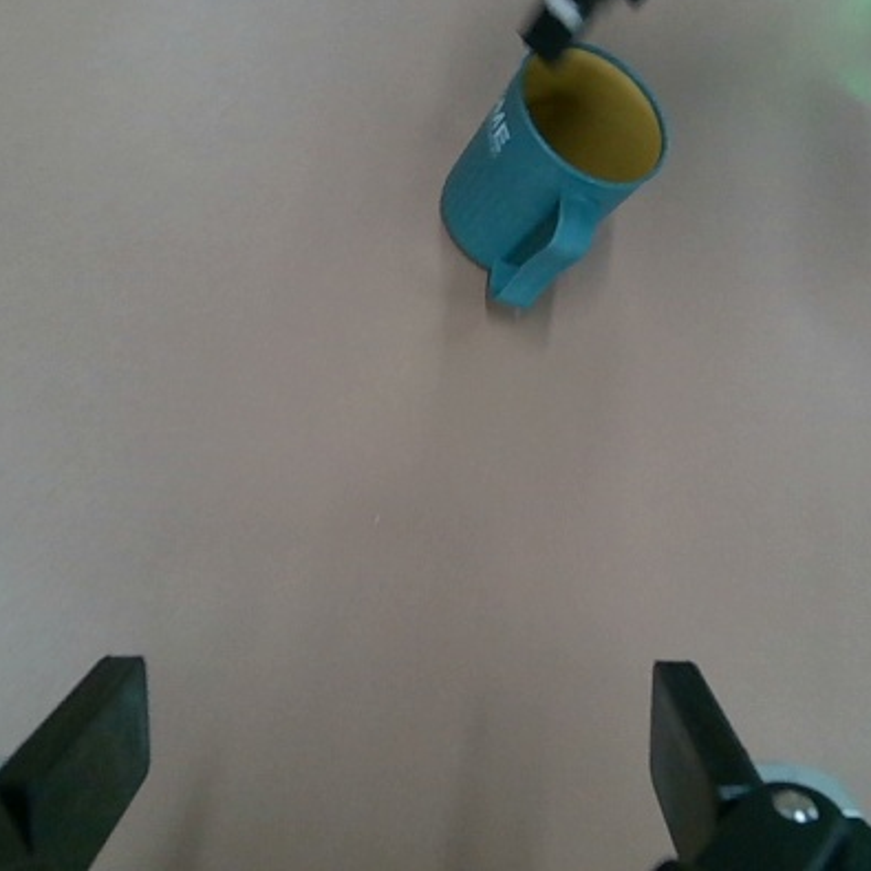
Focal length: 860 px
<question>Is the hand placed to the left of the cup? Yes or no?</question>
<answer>yes</answer>
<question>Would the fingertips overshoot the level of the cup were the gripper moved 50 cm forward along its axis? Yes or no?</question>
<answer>yes</answer>
